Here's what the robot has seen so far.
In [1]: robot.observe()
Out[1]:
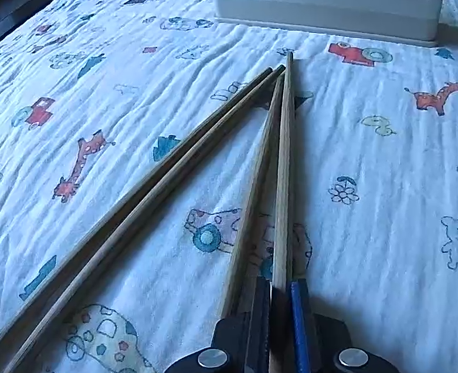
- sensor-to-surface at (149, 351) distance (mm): 119
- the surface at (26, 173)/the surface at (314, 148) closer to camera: surface at (314, 148)
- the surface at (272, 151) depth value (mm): 173
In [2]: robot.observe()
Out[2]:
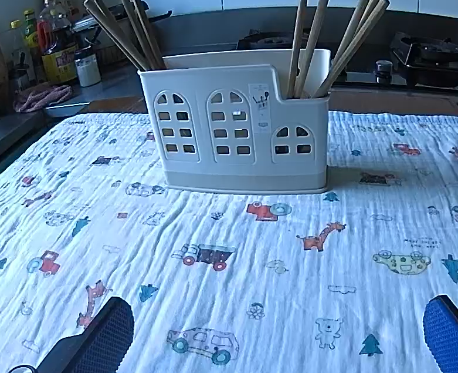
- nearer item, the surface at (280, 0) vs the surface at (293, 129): surface at (293, 129)
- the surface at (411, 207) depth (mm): 338
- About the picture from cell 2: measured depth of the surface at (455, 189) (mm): 351
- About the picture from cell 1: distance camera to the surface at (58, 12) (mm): 417
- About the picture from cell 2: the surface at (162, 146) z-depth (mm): 397
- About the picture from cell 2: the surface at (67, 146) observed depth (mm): 582
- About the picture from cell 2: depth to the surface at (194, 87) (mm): 340
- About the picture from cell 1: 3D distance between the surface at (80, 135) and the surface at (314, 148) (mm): 140
